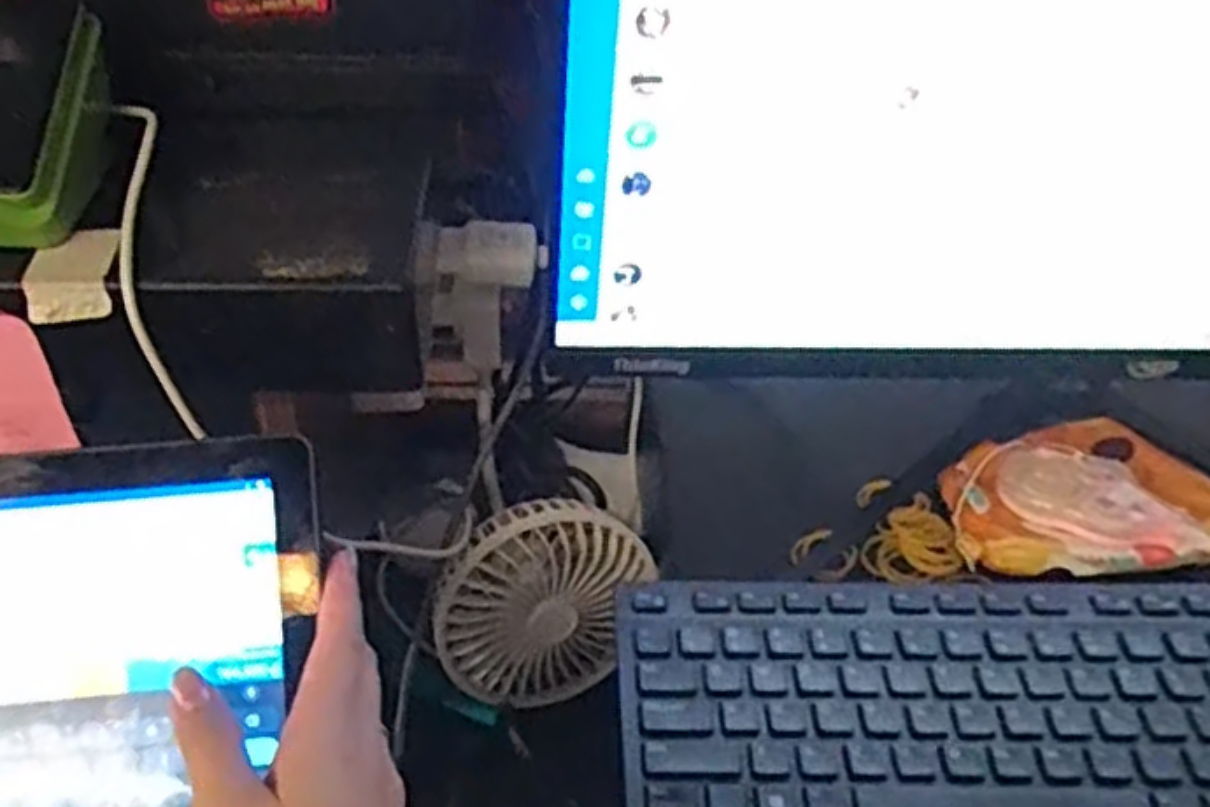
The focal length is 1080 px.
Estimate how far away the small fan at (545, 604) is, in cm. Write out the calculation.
Opposite edges: (440, 579), (658, 579)
True size ≈ 11.9 cm
Size in pixels = 658 - 440 = 218 px
Distance = focal length * true size / size in pixels = 1080 * 11.9 / 218 = 59.0 cm
